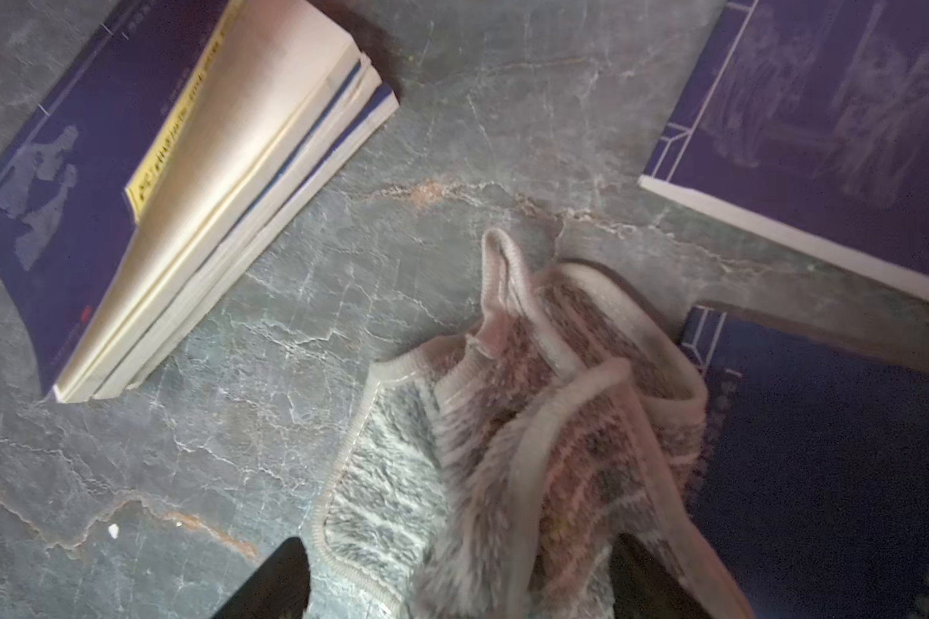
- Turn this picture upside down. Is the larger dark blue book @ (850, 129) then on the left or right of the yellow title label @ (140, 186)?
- left
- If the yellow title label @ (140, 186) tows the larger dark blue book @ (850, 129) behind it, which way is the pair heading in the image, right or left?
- left
